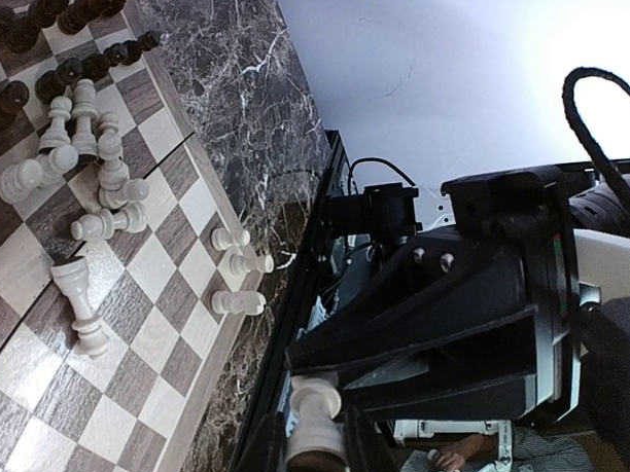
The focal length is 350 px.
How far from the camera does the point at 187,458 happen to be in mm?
222

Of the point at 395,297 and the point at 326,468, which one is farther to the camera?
the point at 395,297

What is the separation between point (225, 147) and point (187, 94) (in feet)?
0.22

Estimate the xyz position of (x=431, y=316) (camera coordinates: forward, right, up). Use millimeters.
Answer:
(99, 35, -24)

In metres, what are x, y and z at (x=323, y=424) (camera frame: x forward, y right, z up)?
(0.084, 0.003, -0.050)

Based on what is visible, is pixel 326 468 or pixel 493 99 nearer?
pixel 326 468

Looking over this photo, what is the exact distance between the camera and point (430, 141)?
0.66 metres

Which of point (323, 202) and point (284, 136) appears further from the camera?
point (323, 202)

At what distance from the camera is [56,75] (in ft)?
0.38

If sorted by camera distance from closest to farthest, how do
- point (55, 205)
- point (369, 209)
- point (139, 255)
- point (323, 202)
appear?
point (55, 205) < point (139, 255) < point (369, 209) < point (323, 202)

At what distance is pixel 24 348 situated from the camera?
0.358ft

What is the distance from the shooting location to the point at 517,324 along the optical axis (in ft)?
0.33

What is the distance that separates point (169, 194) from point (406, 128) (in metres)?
0.55

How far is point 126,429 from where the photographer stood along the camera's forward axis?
0.501 feet

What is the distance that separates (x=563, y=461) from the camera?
622 millimetres

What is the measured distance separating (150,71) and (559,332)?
0.25 m

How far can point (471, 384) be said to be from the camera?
0.10m

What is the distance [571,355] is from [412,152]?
63.0cm

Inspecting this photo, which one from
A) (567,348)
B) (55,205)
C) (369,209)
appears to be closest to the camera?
(567,348)

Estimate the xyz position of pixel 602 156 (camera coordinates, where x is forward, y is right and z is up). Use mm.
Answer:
(98, 106, 29)

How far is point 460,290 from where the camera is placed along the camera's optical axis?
9.7 centimetres

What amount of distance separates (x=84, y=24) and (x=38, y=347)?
15.9 centimetres

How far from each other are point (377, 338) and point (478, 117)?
24.81 inches
